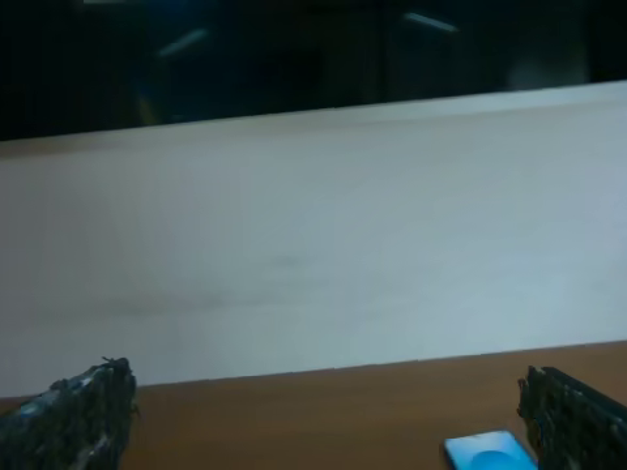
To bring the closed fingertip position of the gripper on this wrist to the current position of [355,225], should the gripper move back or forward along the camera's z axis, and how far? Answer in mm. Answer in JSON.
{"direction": "forward", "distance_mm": 518}

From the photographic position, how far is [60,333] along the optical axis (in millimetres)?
662

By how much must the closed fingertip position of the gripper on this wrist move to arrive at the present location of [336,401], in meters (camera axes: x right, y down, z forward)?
(0.027, 0.188, 0.468)

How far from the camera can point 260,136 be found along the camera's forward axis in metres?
0.60

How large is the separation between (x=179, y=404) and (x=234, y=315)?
142 mm

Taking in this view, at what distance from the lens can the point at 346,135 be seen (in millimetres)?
592

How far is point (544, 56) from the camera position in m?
0.57

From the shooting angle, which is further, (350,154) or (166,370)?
(166,370)

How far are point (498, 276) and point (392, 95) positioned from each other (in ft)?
1.00

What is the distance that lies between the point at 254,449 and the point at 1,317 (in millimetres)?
457

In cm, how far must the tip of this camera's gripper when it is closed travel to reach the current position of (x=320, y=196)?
52.0

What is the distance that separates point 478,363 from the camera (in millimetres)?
614

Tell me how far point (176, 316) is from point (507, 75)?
59.0 cm

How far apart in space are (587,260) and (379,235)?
315mm

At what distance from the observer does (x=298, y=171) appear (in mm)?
603

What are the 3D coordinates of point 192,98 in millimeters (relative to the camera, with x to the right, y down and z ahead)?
(-166, -189, 594)

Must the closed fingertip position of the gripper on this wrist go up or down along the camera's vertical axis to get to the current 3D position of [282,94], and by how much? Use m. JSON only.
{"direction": "up", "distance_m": 0.227}

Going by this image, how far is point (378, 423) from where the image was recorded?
19.85 inches

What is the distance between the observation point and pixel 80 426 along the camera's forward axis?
8.0cm

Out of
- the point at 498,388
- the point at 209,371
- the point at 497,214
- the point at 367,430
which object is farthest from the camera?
the point at 209,371

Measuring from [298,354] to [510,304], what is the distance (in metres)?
0.33

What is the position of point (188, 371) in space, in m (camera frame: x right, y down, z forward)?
(-0.191, 0.210, 0.661)

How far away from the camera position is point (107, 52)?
589 mm

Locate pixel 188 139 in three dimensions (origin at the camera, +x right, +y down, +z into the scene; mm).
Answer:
(-174, -134, 603)

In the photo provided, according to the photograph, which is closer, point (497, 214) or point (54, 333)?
point (497, 214)

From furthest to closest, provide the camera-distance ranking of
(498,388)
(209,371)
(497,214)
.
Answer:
(209,371)
(497,214)
(498,388)
